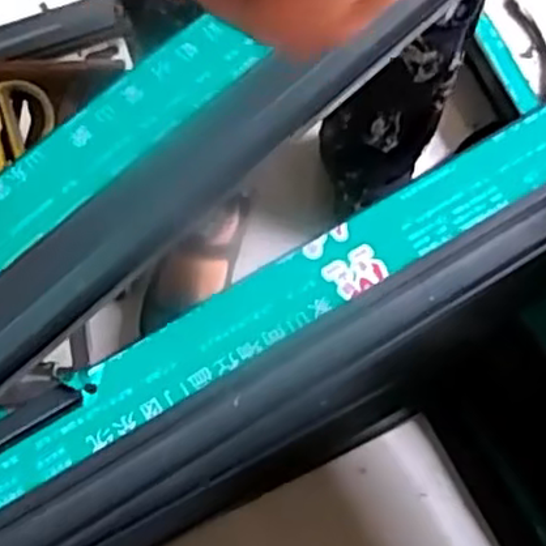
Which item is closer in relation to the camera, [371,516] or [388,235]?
[388,235]

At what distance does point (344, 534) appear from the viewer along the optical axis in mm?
866

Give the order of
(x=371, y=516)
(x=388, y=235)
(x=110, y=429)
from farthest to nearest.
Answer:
(x=371, y=516)
(x=388, y=235)
(x=110, y=429)

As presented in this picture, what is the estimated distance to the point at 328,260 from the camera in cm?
47.5

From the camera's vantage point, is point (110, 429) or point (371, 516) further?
point (371, 516)

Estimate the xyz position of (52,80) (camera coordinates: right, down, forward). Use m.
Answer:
(-0.197, -0.169, 0.763)

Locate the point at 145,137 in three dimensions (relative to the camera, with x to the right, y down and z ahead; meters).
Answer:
(-0.065, -0.067, 0.430)

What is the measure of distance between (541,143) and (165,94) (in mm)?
226

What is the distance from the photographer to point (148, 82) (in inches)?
17.40

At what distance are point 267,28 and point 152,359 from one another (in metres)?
0.224

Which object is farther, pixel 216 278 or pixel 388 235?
pixel 216 278

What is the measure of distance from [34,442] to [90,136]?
6.35 inches

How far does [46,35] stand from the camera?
3.476 feet

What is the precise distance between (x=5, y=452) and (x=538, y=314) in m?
0.441

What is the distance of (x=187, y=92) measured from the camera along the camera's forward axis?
17.37 inches

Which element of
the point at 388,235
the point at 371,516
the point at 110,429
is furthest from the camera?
the point at 371,516

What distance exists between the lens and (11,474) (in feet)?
1.375

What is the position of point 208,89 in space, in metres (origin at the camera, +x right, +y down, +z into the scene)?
(-0.034, -0.094, 0.445)

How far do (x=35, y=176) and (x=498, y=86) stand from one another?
746mm

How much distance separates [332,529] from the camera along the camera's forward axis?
2.853 ft

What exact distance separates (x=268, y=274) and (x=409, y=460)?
479 millimetres

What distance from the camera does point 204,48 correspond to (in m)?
0.451

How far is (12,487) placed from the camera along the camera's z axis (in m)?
0.415
